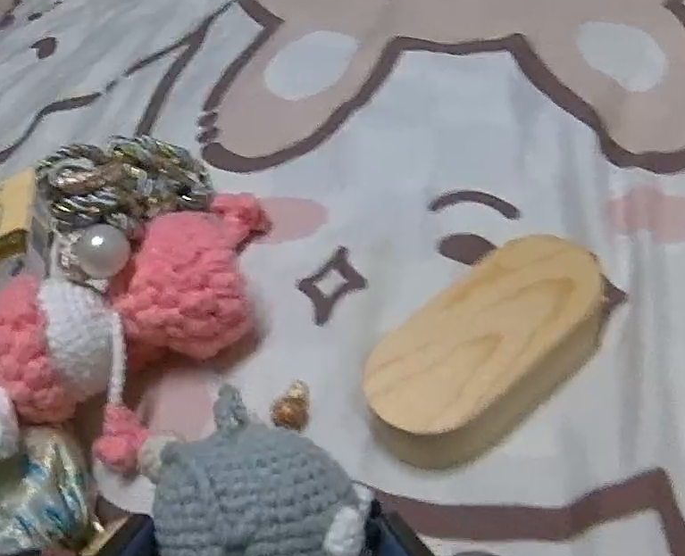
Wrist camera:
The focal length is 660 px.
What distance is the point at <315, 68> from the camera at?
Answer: approx. 13.9 inches
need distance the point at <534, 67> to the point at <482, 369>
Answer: approx. 7.2 inches
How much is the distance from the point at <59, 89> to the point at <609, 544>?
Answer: approx. 16.9 inches
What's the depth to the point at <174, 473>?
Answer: approx. 4.9 inches
